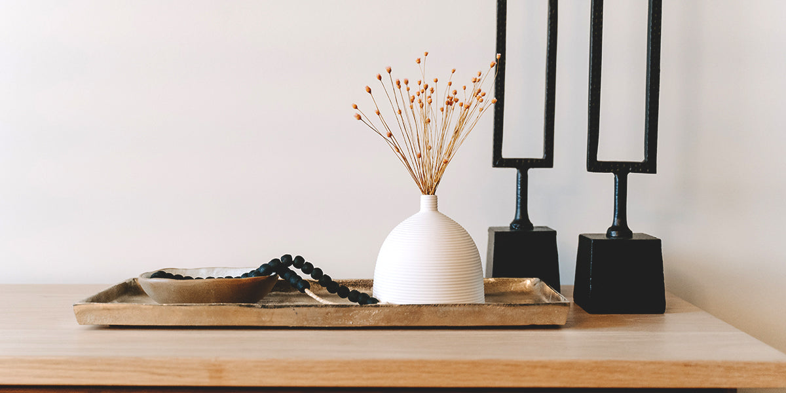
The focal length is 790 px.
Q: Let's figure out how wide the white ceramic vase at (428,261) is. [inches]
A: 4.7 in.
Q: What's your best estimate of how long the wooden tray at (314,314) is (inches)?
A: 20.5 in.
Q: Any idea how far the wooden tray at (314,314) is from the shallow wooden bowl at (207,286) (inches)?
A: 4.9 in.
